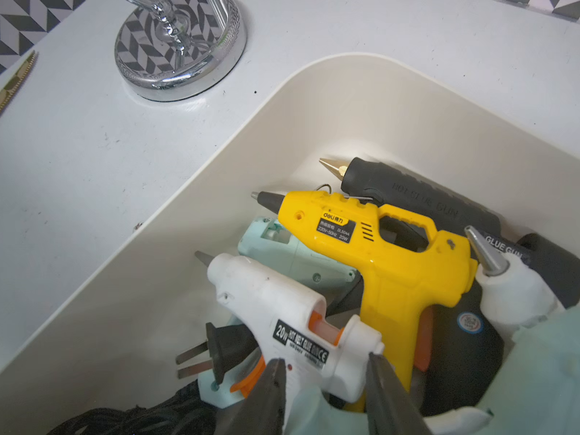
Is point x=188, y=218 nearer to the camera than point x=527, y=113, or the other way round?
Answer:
point x=188, y=218
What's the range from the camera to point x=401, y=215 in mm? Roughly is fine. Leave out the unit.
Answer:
132
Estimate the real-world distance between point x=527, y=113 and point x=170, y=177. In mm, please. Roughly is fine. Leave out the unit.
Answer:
316
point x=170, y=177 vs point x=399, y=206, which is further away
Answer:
point x=170, y=177
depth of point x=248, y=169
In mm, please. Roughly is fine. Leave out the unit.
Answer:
172
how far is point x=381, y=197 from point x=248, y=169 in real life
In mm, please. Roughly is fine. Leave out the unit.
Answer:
91
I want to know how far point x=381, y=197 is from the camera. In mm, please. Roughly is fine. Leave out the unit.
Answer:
153
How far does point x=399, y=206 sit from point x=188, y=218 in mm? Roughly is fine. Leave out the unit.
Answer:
135
